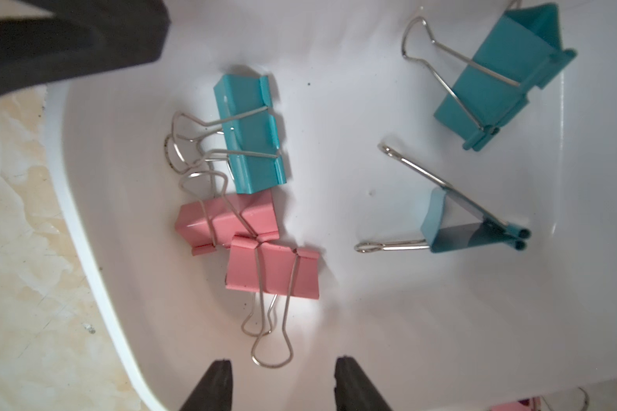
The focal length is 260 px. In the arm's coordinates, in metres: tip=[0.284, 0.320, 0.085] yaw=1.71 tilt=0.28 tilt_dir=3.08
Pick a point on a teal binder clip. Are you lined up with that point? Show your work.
Teal binder clip: pixel (521, 57)
Going straight down, the gripper lands at: (274, 294)
Offset right in the image ≈ 0.092 m
Offset up in the image ≈ 0.110 m
Image right, in the arm's axes = (cos(yaw), sin(yaw)) = (cos(1.71), sin(1.71)) = (-0.139, 0.990)
Image up, in the arm's axes = (-sin(yaw), cos(yaw)) = (-0.990, -0.139)
Move = offset right · image right + offset up · image up = 0.092 · (-0.139, 0.990) + 0.110 · (-0.990, -0.139) = (-0.122, 0.076) m
Target = tip + move = (0.284, 0.320) + (-0.122, 0.076) = (0.162, 0.396) m
Length of the move = √((-0.122)² + 0.076²) = 0.144 m
Lined up (within 0.02 m)? 0.144 ≥ 0.02, so no
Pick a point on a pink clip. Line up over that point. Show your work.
Pink clip: pixel (276, 256)
Going straight down, the gripper lands at: (274, 294)
Offset right in the image ≈ 0.001 m
Offset up in the image ≈ 0.027 m
Image right, in the arm's axes = (cos(yaw), sin(yaw)) = (cos(1.71), sin(1.71)) = (-0.139, 0.990)
Image up, in the arm's axes = (-sin(yaw), cos(yaw)) = (-0.990, -0.139)
Move = offset right · image right + offset up · image up = 0.001 · (-0.139, 0.990) + 0.027 · (-0.990, -0.139) = (-0.027, -0.003) m
Target = tip + move = (0.284, 0.320) + (-0.027, -0.003) = (0.257, 0.317) m
Length of the move = √((-0.027)² + (-0.003)²) = 0.027 m
Lined up already (within 0.02 m)? 0.027 ≥ 0.02, so no
